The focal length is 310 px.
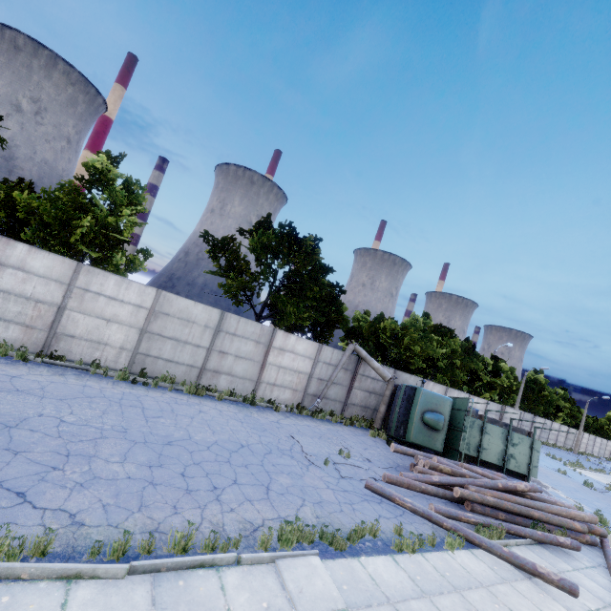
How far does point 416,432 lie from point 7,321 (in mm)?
17789

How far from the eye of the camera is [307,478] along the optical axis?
9016mm

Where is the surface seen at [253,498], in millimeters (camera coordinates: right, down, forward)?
(-1209, 4494, 7102)

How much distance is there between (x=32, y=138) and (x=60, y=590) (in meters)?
94.7

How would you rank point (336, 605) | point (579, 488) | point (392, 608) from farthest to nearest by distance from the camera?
point (579, 488) → point (392, 608) → point (336, 605)

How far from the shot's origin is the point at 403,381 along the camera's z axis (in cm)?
2017

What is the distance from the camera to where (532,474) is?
16953 mm

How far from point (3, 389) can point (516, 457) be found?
22.7 meters

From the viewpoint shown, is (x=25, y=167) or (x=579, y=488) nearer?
(x=579, y=488)

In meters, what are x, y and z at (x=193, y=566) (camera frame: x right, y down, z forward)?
(-1.74, 4.05, 4.74)

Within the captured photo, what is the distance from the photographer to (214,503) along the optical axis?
645 centimetres

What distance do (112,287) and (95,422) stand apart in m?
6.12

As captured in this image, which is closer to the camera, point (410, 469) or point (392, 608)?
point (392, 608)

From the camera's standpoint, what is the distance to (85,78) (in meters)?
72.1

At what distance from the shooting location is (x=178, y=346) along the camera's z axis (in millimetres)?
13625

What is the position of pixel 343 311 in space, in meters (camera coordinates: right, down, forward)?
(2.92, 0.48, 23.64)

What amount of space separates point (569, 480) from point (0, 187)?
39.8 metres

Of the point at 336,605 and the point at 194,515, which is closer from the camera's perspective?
the point at 336,605

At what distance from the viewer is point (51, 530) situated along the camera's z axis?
15.0ft

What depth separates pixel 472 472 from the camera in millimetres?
12656

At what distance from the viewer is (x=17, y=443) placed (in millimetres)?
6199

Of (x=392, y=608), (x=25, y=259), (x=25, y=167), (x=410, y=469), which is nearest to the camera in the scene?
(x=392, y=608)

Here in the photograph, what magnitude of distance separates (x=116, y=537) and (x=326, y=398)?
1354 centimetres
